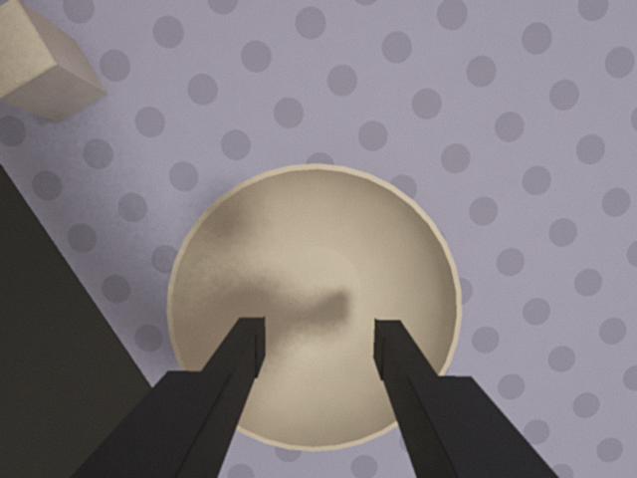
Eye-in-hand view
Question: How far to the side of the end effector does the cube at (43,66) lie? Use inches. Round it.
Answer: 6 inches left

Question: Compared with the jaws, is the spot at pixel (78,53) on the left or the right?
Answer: left

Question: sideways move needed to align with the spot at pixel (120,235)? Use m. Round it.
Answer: 0.15 metres left

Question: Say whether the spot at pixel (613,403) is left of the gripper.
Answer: no

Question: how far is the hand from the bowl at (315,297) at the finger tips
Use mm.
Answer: 66 millimetres

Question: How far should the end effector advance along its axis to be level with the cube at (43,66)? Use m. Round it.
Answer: 0.03 metres

